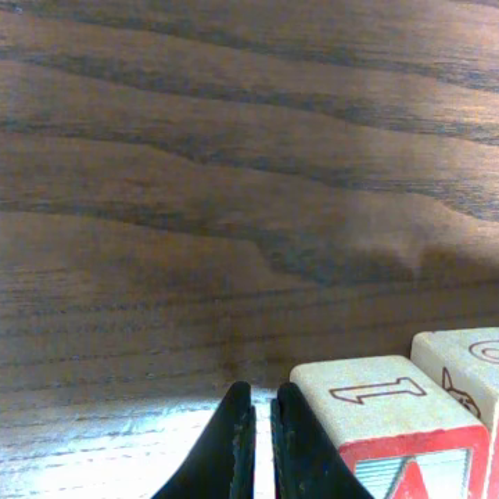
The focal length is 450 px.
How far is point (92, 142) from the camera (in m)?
0.084
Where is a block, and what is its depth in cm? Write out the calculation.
Position in the image: (409, 438)
Edge pixels: (325, 427), (484, 427)
Span in the image = 484 − 325 = 159 px
Physical span ≈ 2.8 cm
Distance from the camera = focal length × physical span / span in the image = 450 × 2.8 / 159 = 7.9 cm
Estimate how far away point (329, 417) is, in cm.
8.0
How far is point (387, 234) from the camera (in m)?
0.100
